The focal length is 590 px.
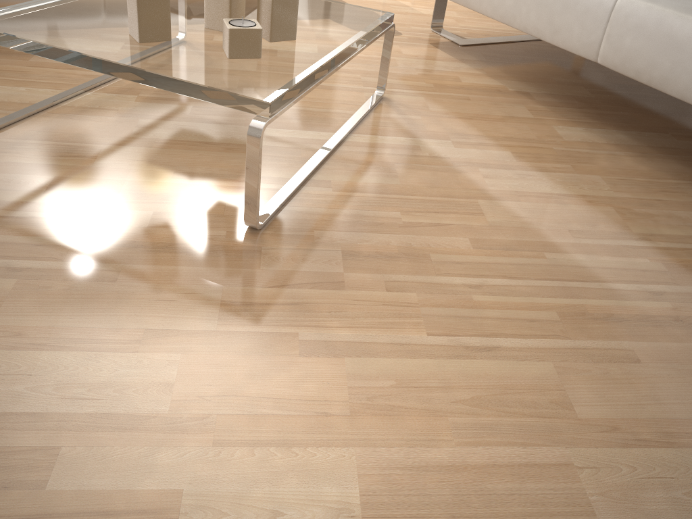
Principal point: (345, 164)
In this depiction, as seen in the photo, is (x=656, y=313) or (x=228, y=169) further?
(x=228, y=169)

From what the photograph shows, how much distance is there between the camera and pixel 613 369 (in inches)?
34.8

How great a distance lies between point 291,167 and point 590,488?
82 cm

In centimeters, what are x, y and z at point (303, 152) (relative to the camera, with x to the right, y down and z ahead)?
(-10, -3, 137)

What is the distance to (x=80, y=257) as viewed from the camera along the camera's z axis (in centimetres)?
97

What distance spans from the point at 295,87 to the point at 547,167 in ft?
2.33

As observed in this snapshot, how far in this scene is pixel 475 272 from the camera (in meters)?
1.05

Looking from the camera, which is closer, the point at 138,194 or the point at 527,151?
the point at 138,194

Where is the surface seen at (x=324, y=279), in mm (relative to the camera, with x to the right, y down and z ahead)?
(-36, 192, 990)

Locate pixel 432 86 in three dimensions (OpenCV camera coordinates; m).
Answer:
(0.27, -0.25, 1.85)

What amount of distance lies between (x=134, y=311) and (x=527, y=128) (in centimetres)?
116

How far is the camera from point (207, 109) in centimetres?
152

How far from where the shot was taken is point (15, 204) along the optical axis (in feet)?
3.53

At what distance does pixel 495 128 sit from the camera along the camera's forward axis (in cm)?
162

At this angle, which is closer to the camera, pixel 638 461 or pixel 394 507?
pixel 394 507

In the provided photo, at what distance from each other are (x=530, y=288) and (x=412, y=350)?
28 centimetres

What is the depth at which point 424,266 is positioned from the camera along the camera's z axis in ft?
3.44

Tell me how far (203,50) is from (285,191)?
32 centimetres

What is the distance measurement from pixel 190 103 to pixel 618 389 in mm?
1156

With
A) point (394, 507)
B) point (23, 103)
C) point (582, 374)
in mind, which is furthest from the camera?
point (23, 103)

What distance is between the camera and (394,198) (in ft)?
4.07

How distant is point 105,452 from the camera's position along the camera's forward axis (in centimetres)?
68

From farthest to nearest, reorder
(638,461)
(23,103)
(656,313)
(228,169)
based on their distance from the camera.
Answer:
1. (23,103)
2. (228,169)
3. (656,313)
4. (638,461)
